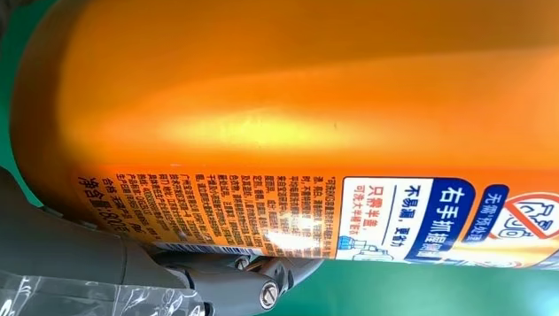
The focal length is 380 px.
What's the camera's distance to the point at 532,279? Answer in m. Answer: 0.318 m
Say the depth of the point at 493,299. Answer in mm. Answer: 334 mm
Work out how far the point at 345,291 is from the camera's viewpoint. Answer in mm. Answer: 296 mm
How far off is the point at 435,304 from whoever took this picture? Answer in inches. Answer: 12.9 in
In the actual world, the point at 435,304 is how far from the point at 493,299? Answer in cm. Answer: 5.1 cm
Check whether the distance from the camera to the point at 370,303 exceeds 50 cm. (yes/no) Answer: no
